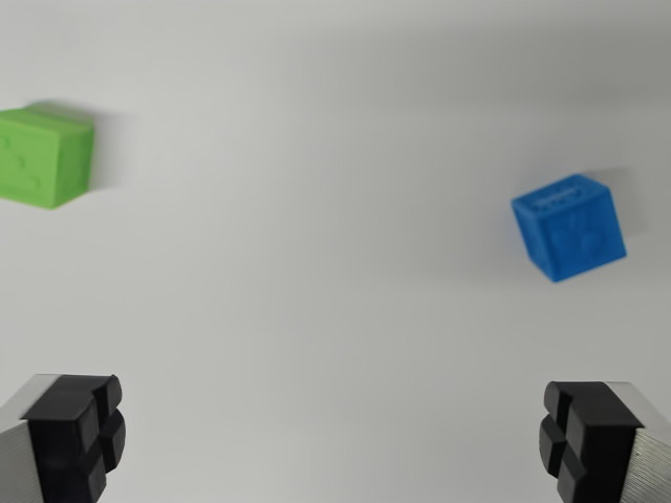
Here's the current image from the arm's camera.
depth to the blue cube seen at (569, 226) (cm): 37.9
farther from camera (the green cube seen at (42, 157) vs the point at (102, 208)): point at (102, 208)
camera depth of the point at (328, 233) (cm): 42.8
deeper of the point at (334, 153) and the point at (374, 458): point at (374, 458)
